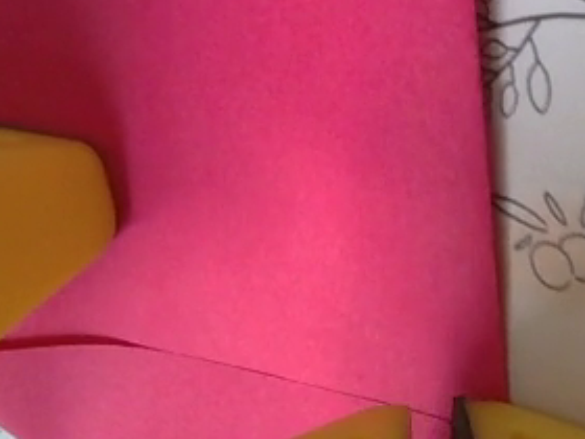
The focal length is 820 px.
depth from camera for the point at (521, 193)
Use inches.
approximately 3.2 in
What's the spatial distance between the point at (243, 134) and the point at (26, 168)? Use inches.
approximately 1.1 in
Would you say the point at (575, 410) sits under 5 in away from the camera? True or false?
true
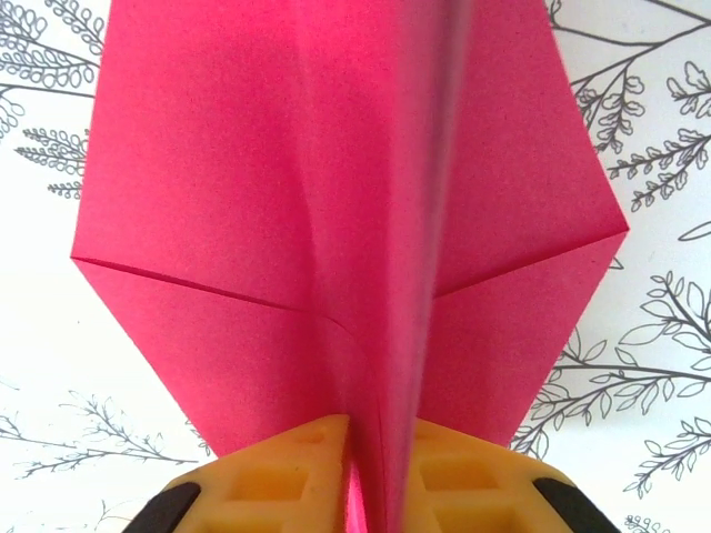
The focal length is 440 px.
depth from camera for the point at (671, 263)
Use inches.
approximately 3.3 in
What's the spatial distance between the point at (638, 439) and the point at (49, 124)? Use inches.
approximately 5.2 in
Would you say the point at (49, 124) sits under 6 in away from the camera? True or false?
true
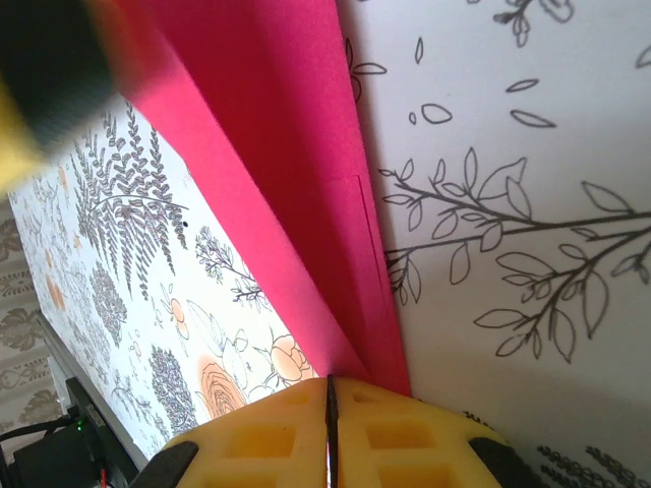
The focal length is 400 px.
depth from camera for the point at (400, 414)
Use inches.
approximately 2.8 in
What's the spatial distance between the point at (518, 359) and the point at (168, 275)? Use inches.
approximately 5.3 in
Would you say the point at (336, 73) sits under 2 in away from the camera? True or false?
false
